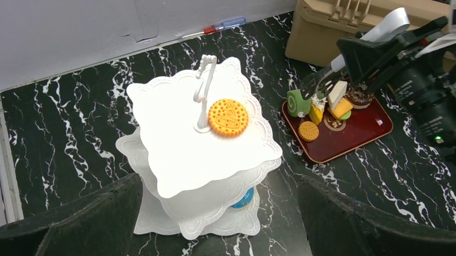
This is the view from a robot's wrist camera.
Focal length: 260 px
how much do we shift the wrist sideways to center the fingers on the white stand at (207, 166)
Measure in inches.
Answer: Something like 0.6in to the left.
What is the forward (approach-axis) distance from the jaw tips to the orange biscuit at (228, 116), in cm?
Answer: About 14.2cm.
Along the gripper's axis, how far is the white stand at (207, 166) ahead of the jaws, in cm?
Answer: 8.5cm from the fingertips.
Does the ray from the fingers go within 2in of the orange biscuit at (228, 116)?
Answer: No.
